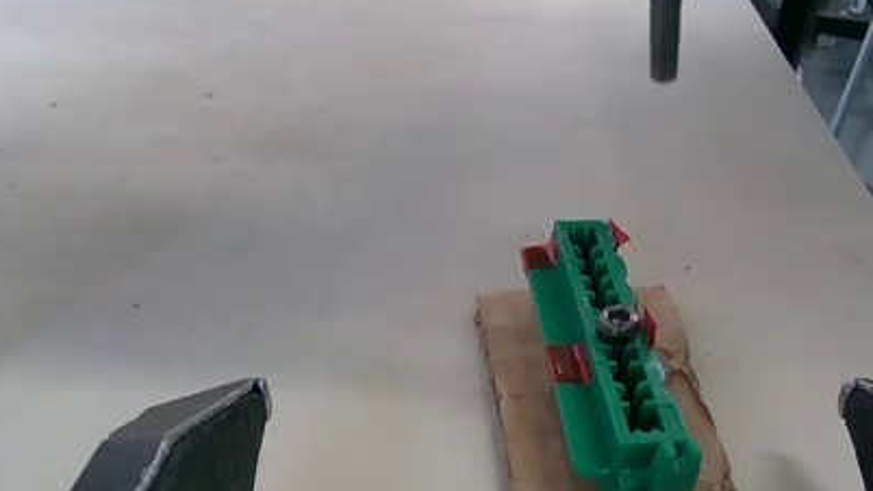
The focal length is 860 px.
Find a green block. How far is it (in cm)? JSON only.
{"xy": [628, 437], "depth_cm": 9.6}
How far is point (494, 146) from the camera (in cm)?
17.3
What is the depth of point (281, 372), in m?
0.12
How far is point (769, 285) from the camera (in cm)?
14.2
